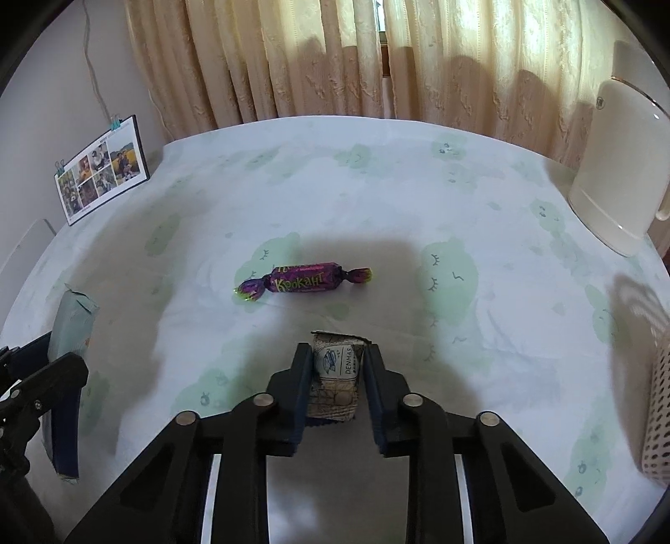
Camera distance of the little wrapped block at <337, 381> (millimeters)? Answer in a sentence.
Relative to the camera, the little wrapped block at <337, 381> sits at a depth of 110 mm.

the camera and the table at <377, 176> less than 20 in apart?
yep

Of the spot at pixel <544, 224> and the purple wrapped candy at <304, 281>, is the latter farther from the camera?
nope

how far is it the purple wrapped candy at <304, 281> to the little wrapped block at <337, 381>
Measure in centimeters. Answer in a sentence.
Between the purple wrapped candy at <304, 281> and the little wrapped block at <337, 381>, the distance is 6.7 cm.

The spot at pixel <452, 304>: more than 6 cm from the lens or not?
yep

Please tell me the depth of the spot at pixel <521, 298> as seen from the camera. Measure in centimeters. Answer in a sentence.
The spot at pixel <521, 298> has a depth from the camera of 13.8 cm.

